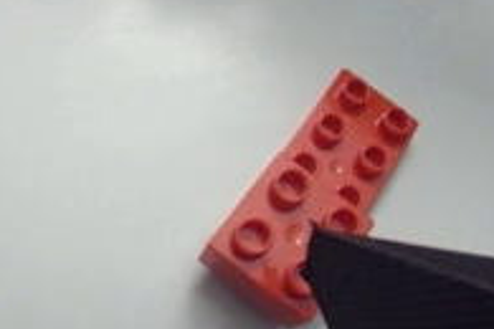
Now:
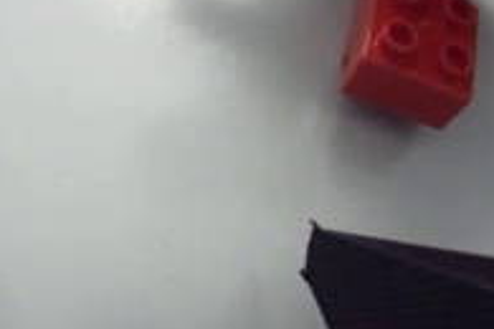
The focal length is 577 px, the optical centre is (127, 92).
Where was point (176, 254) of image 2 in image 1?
out of view
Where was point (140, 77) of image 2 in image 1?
[84, 234]
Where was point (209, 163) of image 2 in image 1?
[146, 322]
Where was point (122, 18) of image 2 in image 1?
[70, 171]
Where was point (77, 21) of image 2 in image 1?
[26, 173]
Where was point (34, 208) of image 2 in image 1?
out of view
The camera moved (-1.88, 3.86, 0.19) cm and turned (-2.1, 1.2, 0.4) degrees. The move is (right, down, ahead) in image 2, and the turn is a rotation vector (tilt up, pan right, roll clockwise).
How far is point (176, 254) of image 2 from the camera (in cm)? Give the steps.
Match in image 1: out of view, so can't triangulate
Estimated depth ≈ 13.7 cm
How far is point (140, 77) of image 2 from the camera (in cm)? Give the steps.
Match in image 1: (84, 234)
Lens distortion: small
With the camera's turn undone = (84, 234) rotated by (2.1, -1.2, -0.4) degrees = (73, 212)
Parallax in y = 212 - 77 = 135 px
Pixels from centre = 212 - 92 = 120 px
Depth = (focal length * move down - pixels from centre * move ahead) / parallax = (577 * 3.86 - 120 * 0.19) / 135 = (2227.22 - 22.8) / 135 = 2204.42 / 135 = 16.3 cm
